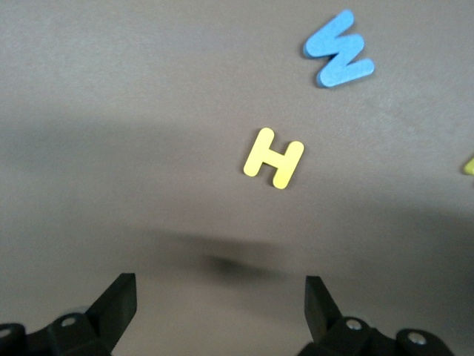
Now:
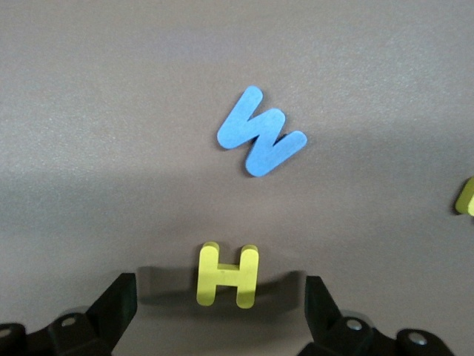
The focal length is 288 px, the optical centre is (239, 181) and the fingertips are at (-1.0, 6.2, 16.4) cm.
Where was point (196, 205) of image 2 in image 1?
[267, 97]
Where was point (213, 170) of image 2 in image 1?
[291, 72]
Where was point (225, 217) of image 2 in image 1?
[287, 113]
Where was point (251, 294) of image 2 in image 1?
[287, 177]
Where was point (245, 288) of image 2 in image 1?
[284, 171]
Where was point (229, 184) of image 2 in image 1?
[299, 87]
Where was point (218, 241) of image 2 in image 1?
[274, 131]
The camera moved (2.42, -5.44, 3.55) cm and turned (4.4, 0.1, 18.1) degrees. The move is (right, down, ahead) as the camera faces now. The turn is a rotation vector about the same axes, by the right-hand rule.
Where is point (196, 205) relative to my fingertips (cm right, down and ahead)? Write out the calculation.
In image 1: (267, 97)
Lens distortion: small
With the camera's turn undone = (267, 97) rotated by (-4.4, -0.1, -18.1) degrees = (242, 116)
Shift in y = 116 - 205 = -89 px
Pixels from centre = 116 - 181 = -65 px
Depth = (focal length * move down - pixels from centre * move ahead) / shift = (288 * (-5.44) - (-65) * 3.55) / (-89) = (-1566.72 - (-230.75)) / (-89) = -1335.97 / (-89) = 15.0 cm
Right of the camera = (x - centre x) * depth / focal length = (196 - 239) * 15.0 / 288 = -2.2 cm
Down from the camera = (y - centre y) * depth / focal length = (205 - 181) * 15.0 / 288 = 1.2 cm
Offset = (right, down, depth) - fingertips = (-2.2, 1.2, 15.0) - (-1.0, 6.2, 16.4) = (-1.2, -5.0, -1.4) cm
Between the fingers? no
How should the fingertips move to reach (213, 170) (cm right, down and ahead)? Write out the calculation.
In image 1: (291, 72)
Lens distortion: small
With the camera's turn undone = (291, 72) rotated by (-4.4, -0.1, -18.1) degrees = (257, 86)
Shift in y = 86 - 170 = -84 px
Pixels from centre = 86 - 181 = -95 px
Depth = (focal length * move down - pixels from centre * move ahead) / shift = (288 * (-5.44) - (-95) * 3.55) / (-84) = (-1566.72 - (-337.25)) / (-84) = -1229.47 / (-84) = 14.6 cm
Right of the camera = (x - centre x) * depth / focal length = (213 - 239) * 14.6 / 288 = -1.3 cm
Down from the camera = (y - centre y) * depth / focal length = (170 - 181) * 14.6 / 288 = -0.6 cm
Offset = (right, down, depth) - fingertips = (-1.3, -0.6, 14.6) - (-1.0, 6.2, 16.4) = (-0.3, -6.8, -1.8) cm
Between the fingers? no
